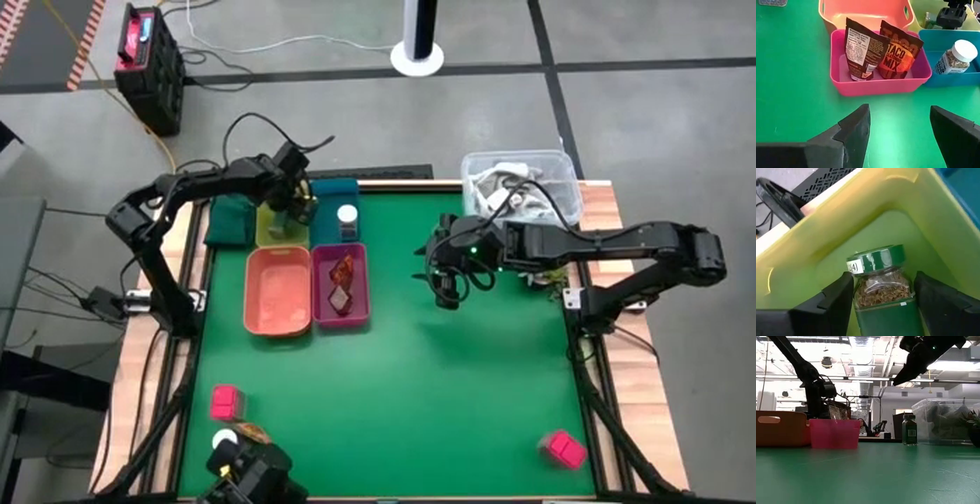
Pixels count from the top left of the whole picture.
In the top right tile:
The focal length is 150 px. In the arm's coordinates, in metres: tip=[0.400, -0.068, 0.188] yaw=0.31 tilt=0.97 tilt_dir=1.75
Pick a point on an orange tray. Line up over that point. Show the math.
Orange tray: pixel (864, 11)
Where the gripper would land: (874, 154)
Offset right in the picture ≈ -0.051 m
Offset up in the picture ≈ 0.362 m
Picture right, in the arm's axes = (cos(yaw), sin(yaw)) = (cos(0.31), sin(0.31)) = (0.952, 0.305)
Picture up, in the arm's axes = (-sin(yaw), cos(yaw)) = (-0.305, 0.952)
Move = offset right × picture right + offset up × picture up = -0.051 × (0.952, 0.305) + 0.362 × (-0.305, 0.952) = (-0.159, 0.329) m
Goal = tip + move = (0.400, -0.068) + (-0.159, 0.329) = (0.241, 0.261) m
Length of the move = √((-0.159)² + 0.329²) = 0.365 m
Lined up before moving (within 0.02 m)? 0.365 ≥ 0.02, so no
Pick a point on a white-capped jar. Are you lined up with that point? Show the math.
White-capped jar: pixel (956, 57)
Where the gripper would land: (874, 154)
Offset right in the picture ≈ 0.132 m
Offset up in the picture ≈ 0.153 m
Picture right, in the arm's axes = (cos(yaw), sin(yaw)) = (cos(0.31), sin(0.31)) = (0.952, 0.305)
Picture up, in the arm's axes = (-sin(yaw), cos(yaw)) = (-0.305, 0.952)
Move = offset right × picture right + offset up × picture up = 0.132 × (0.952, 0.305) + 0.153 × (-0.305, 0.952) = (0.079, 0.186) m
Goal = tip + move = (0.400, -0.068) + (0.079, 0.186) = (0.479, 0.118) m
Length of the move = √(0.079² + 0.186²) = 0.202 m
Lined up (within 0.02 m)? 0.202 ≥ 0.02, so no
